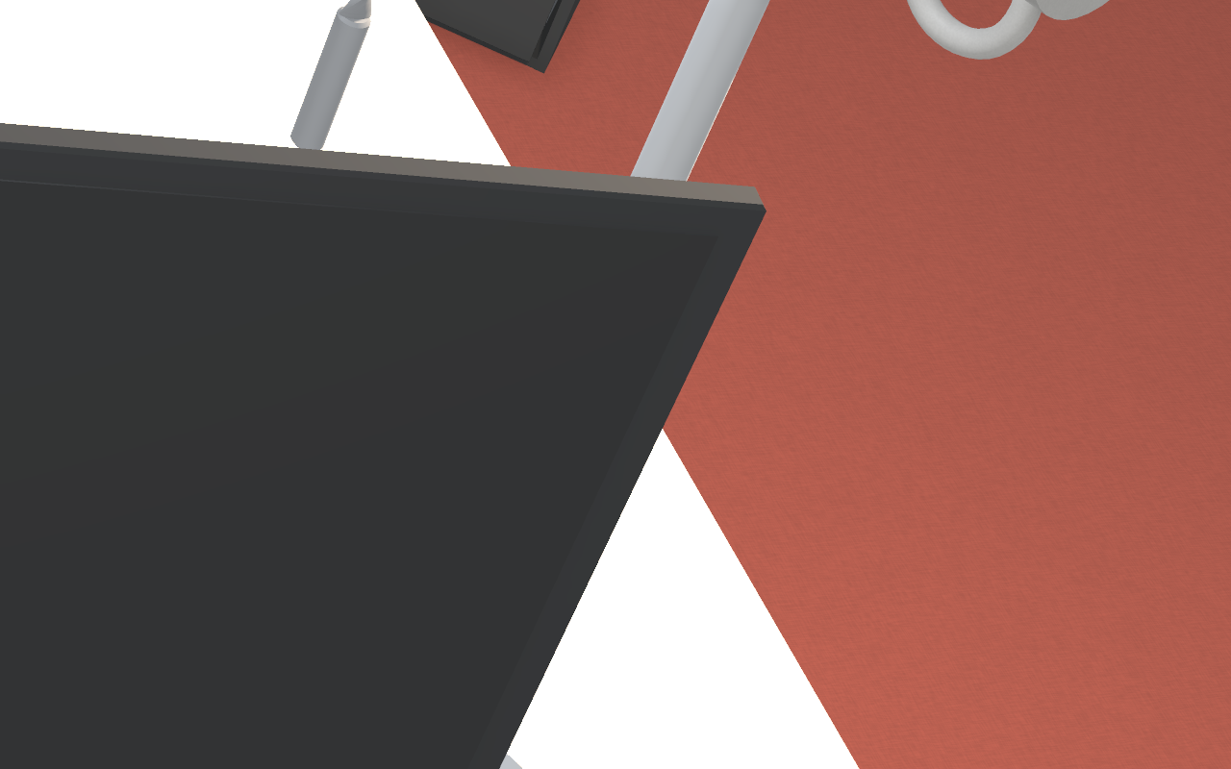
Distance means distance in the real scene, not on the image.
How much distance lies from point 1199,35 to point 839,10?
0.411 metres

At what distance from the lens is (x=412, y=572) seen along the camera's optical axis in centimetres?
91.7

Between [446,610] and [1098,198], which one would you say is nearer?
[446,610]

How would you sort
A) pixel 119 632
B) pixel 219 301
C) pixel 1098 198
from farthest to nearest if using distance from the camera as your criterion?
pixel 1098 198
pixel 119 632
pixel 219 301

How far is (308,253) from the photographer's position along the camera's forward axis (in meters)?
0.836

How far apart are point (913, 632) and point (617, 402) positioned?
210.2cm

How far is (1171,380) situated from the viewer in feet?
10.991

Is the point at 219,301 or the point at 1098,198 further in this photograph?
the point at 1098,198

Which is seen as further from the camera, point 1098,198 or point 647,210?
point 1098,198

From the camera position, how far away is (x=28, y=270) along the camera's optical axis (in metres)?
0.816

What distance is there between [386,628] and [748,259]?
2351 millimetres

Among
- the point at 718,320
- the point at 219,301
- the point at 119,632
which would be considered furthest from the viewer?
the point at 718,320

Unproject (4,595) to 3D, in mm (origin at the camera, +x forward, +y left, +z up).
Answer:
(882, 137, -47)

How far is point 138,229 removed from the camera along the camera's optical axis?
817 millimetres

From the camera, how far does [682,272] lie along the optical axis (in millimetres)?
873

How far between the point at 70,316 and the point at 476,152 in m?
0.827

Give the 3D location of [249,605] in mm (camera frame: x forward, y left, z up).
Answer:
(908, 85, -51)

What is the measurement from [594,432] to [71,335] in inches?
5.20

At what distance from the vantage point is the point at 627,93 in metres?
3.388

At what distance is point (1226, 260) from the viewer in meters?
3.521

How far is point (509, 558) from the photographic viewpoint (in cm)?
92.4

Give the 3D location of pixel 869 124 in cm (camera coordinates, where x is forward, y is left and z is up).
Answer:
(348.5, -22.6, 23.1)

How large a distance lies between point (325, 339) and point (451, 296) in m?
0.029
